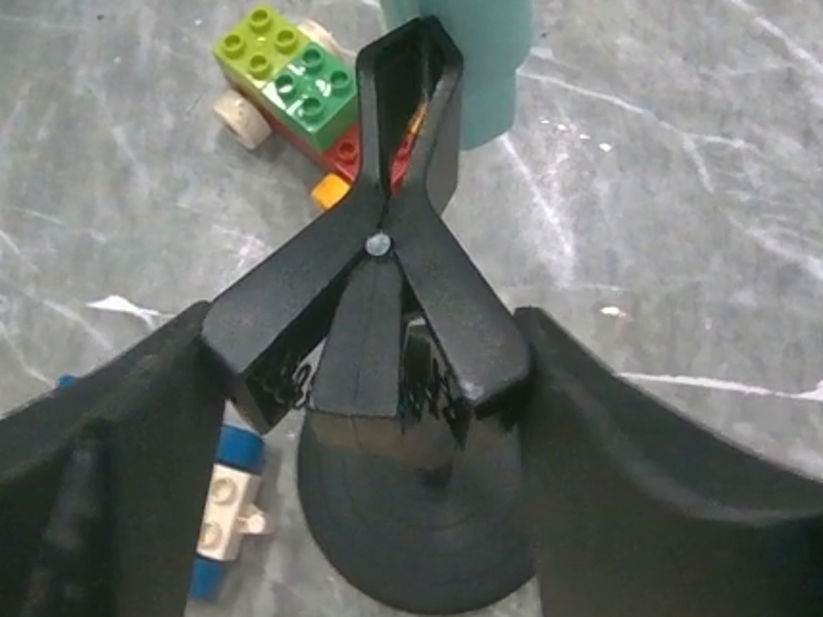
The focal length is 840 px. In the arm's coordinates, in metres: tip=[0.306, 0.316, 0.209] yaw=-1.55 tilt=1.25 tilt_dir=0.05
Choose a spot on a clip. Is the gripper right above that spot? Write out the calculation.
Clip: at (414, 112)
Where the gripper would land: (365, 327)
Gap right in the picture: about 0.009 m
Gap up in the picture: about 0.040 m
Picture right, in the arm's axes = (cos(yaw), sin(yaw)) = (cos(-1.55), sin(-1.55)) = (0.021, -1.000)
Picture up, in the arm's axes = (-sin(yaw), cos(yaw)) = (1.000, 0.021)
Move = gap right * picture right + gap up * picture up = 0.009 * (0.021, -1.000) + 0.040 * (1.000, 0.021) = (0.040, -0.008) m
Target = tip + move = (0.306, 0.316) + (0.040, -0.008) = (0.346, 0.308) m
Length of the move = sqrt(0.040^2 + (-0.008)^2) = 0.041 m
Lined up (within 0.02 m)? 0.041 >= 0.02, so no
